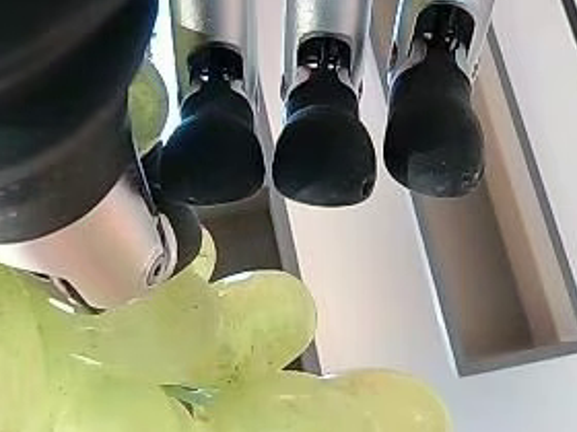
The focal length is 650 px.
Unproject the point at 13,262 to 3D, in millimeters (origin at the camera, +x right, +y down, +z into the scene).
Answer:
(-36, 6, 84)

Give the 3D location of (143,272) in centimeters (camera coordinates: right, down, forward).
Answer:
(-2.2, 0.8, 9.6)

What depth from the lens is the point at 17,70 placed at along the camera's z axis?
54mm

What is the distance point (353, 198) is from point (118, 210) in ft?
0.213

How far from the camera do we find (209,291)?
11.6 centimetres

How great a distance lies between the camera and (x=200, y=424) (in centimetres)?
11.9

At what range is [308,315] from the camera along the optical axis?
0.127m

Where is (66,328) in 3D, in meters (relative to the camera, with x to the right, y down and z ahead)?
(-0.037, 0.019, 0.108)

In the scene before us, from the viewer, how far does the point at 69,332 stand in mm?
108

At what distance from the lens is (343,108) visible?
144 millimetres

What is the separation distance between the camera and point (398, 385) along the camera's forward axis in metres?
0.116

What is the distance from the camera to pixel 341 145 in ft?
0.450

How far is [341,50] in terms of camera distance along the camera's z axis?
14.8 cm
